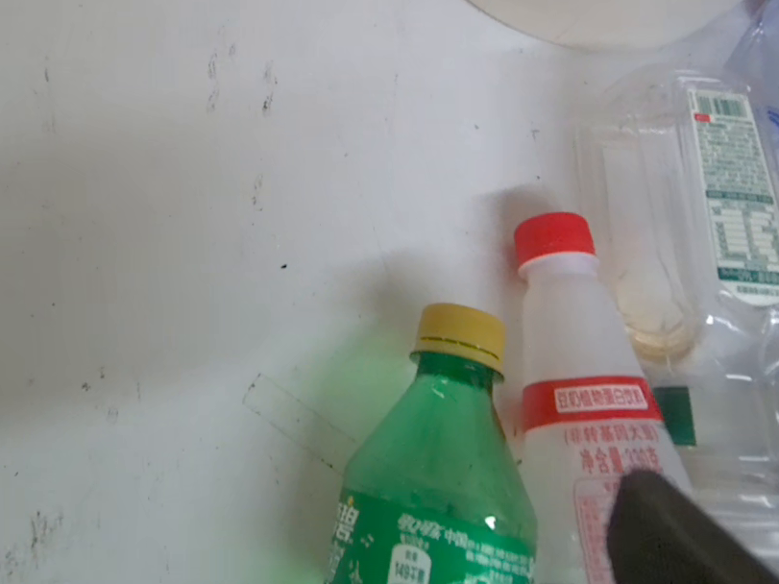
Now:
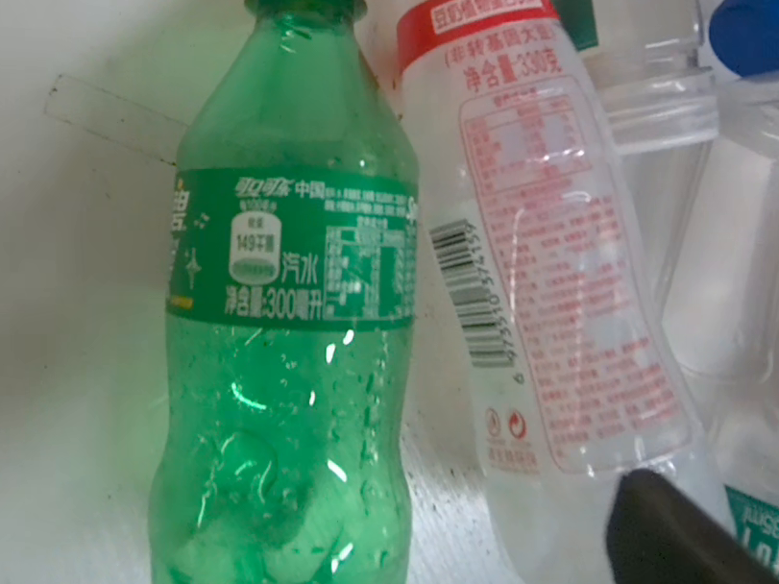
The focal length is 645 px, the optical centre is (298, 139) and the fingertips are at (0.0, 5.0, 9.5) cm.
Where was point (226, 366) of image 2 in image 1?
out of view
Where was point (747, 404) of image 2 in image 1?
out of view
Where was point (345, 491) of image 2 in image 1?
out of view
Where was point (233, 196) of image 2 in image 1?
[396, 528]
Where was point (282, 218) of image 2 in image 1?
[432, 557]
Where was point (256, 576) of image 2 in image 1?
out of view
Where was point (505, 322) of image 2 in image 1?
out of view
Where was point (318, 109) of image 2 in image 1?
[462, 464]
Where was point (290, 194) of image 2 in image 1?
[440, 539]
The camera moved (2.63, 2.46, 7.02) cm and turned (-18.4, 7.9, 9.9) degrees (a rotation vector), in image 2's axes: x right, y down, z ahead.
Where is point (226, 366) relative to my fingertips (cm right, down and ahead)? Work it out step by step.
Same point in image 1: out of view, so can't triangulate
Estimated depth ≈ 13.5 cm
Right of the camera ≈ -1.5 cm
Down from the camera ≈ 4.4 cm
From the fingertips = (right, down, depth) - fingertips = (-1.5, 4.4, 13.5) - (0.0, 5.0, 9.5) = (-1.5, -0.6, 4.0) cm
Is that point where the fingertips would close? no
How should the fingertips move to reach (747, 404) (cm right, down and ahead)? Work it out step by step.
Same point in image 1: out of view, so can't triangulate
Estimated depth ≈ 17.6 cm
Right of the camera ≈ 12.3 cm
Down from the camera ≈ 6.8 cm
From the fingertips = (right, down, depth) - fingertips = (12.3, 6.8, 17.6) - (0.0, 5.0, 9.5) = (12.3, 1.8, 8.1) cm
Is that point where the fingertips would close? no
